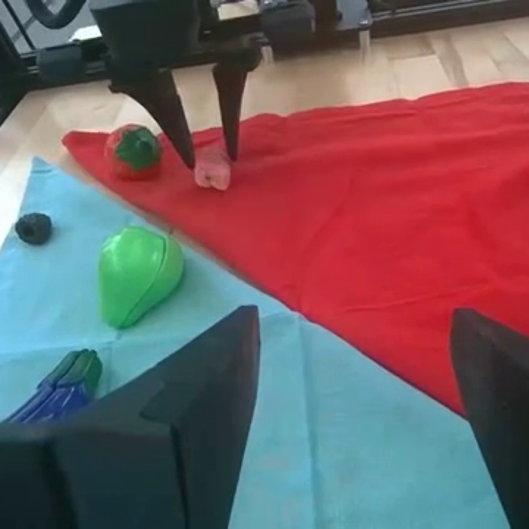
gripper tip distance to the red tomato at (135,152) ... 0.33 m
